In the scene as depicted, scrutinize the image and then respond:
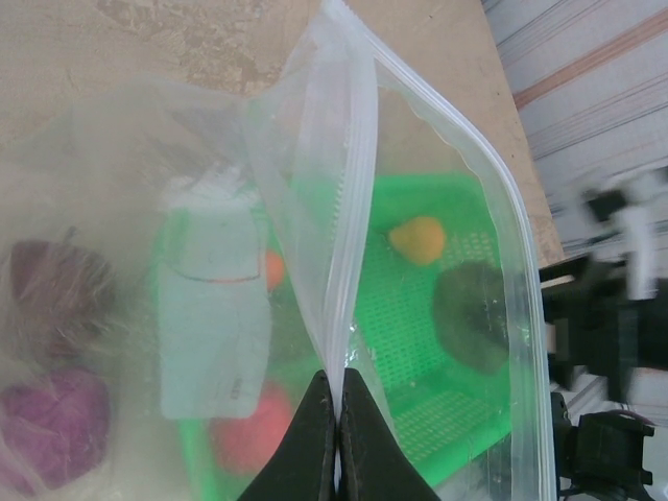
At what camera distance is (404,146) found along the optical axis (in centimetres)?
53.0

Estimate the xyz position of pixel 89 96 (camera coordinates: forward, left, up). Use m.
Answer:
(0.343, 0.205, 0.129)

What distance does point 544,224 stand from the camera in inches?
27.16

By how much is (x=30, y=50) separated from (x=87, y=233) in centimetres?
15.7

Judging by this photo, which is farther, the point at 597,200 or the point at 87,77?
the point at 87,77

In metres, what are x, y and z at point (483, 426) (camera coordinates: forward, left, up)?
(0.386, -0.147, -0.171)

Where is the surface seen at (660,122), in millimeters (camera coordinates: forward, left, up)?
(621, -510, 193)

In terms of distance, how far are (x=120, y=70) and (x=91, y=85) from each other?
0.030 meters

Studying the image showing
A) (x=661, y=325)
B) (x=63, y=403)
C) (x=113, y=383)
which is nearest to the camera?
(x=661, y=325)

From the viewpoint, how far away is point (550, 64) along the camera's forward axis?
72.5 cm

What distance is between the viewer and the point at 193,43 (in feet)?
1.332

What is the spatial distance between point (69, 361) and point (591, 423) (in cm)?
53.1

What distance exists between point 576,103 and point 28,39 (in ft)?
2.557

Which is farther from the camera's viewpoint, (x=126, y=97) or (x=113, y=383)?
(x=126, y=97)

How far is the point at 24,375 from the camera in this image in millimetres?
278

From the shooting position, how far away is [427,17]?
2.076 ft

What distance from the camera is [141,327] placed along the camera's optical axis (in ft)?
1.039

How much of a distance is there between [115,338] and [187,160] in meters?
0.168

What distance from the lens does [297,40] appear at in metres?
0.479

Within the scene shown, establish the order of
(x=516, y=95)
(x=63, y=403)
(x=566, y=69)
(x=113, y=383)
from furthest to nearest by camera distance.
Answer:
(x=516, y=95), (x=566, y=69), (x=113, y=383), (x=63, y=403)

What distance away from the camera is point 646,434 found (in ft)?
1.404

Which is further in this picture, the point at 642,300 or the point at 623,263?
the point at 623,263

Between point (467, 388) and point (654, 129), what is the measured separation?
520mm
